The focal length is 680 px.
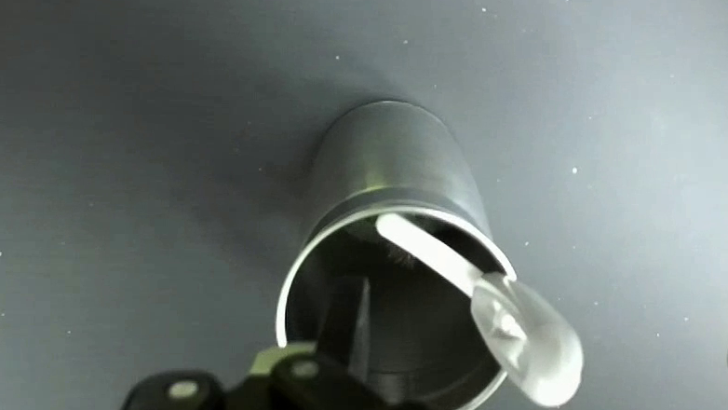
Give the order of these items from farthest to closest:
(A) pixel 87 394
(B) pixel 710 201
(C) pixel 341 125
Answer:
(A) pixel 87 394
(B) pixel 710 201
(C) pixel 341 125

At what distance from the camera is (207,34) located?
17.05 inches

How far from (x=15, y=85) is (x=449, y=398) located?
341 millimetres

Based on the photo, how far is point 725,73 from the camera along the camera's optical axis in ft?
1.418

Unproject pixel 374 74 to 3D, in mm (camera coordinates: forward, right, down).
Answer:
(437, 7, -83)

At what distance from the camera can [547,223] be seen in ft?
1.518

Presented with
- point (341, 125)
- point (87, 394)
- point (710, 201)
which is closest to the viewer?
point (341, 125)

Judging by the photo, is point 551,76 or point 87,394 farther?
point 87,394

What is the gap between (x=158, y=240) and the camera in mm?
471

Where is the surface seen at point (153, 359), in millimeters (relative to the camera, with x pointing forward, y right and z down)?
(496, -148, 110)

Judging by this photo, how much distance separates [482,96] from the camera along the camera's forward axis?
44.0cm

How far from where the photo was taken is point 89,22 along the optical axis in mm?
433

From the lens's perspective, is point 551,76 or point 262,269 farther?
point 262,269

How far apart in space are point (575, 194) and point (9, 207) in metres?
0.373

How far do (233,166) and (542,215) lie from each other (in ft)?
0.688

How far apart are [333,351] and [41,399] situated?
456 mm

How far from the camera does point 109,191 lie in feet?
1.516

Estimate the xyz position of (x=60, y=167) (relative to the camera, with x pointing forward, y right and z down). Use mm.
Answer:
(458, -193, -24)

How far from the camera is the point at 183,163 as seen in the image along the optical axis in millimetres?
456

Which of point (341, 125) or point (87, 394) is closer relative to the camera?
point (341, 125)

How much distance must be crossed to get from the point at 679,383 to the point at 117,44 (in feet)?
1.500

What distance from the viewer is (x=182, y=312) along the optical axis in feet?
1.593

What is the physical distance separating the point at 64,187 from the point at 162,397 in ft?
1.288
